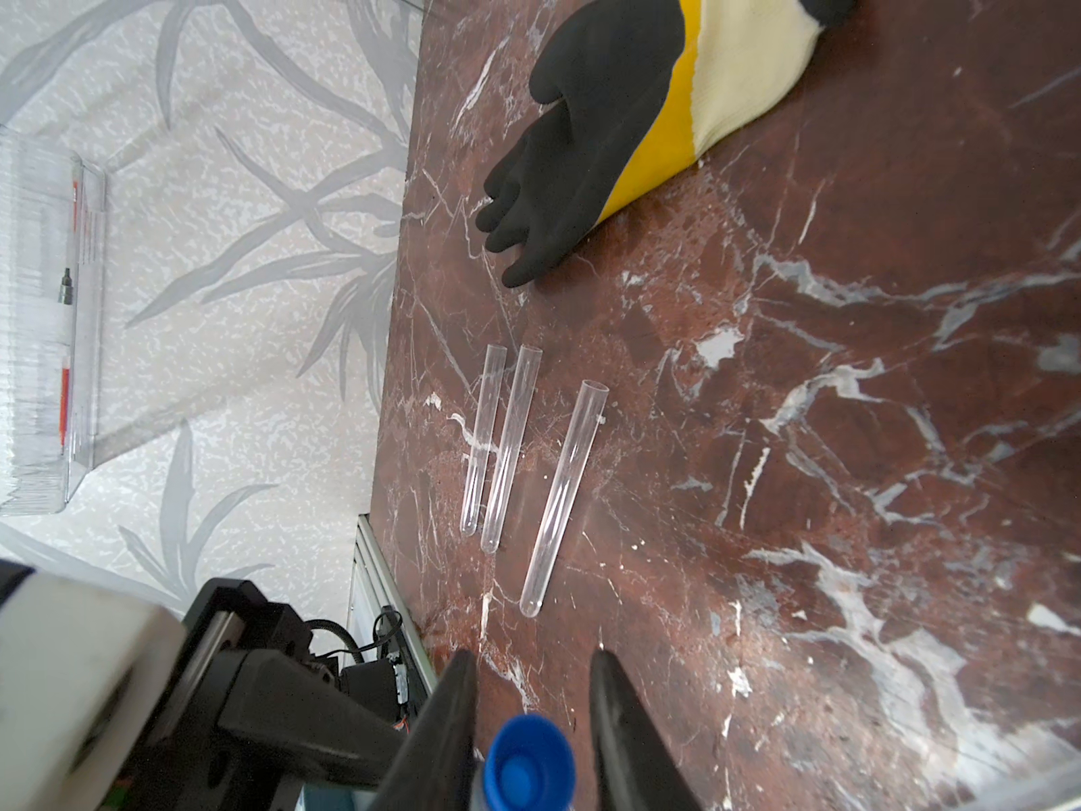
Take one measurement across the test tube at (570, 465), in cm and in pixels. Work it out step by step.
Real span ≈ 15.5 cm
Edges: (525, 616), (596, 382)
Span in the image = sqrt((596 - 525)^2 + (616 - 382)^2) = 245 px
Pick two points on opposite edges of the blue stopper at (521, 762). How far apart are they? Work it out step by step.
Real span ≈ 1.5 cm
Edges: (486, 762), (573, 762)
Span in the image = 573 - 486 = 87 px
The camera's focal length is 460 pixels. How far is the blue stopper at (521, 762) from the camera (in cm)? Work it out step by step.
Depth = focal length * real span / span in the image = 460 * 1.5 / 87 = 7.9 cm
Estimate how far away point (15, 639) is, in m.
0.069
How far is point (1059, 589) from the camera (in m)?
0.110
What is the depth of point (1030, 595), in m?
0.114
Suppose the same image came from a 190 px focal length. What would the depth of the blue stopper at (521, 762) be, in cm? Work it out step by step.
Depth = focal length * real span / span in the image = 190 * 1.5 / 87 = 3.3 cm
